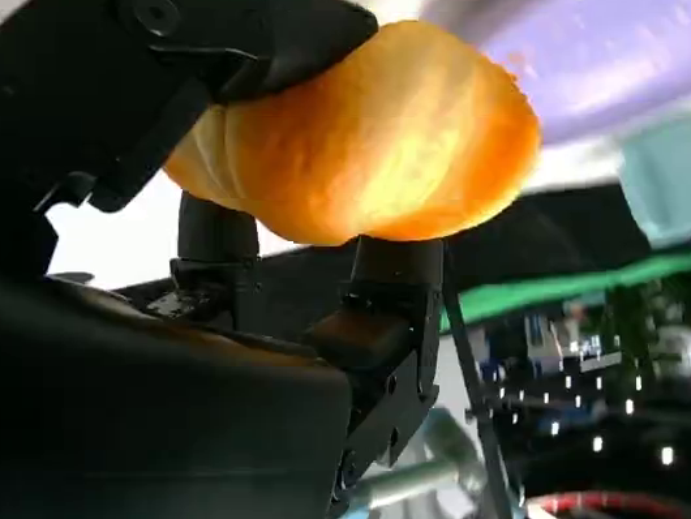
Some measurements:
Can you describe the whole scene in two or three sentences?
Black gripper fingers hold a golden, bread-like item near the top of the view. A lavender surface is at the upper right, with a pale teal object and a green strip near the right side. The blurry background is dark and dotted with rows of bright lights.

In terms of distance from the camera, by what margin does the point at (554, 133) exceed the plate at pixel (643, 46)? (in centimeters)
7.3

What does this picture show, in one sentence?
A black robotic gripper holds a golden-brown, bread-like item in a tilted indoor view.

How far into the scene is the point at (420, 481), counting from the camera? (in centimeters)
120.2

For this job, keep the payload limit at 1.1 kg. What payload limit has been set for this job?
1.1 kg

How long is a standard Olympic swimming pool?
A standard Olympic swimming pool is 50 metres long.

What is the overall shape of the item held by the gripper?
A rounded oval

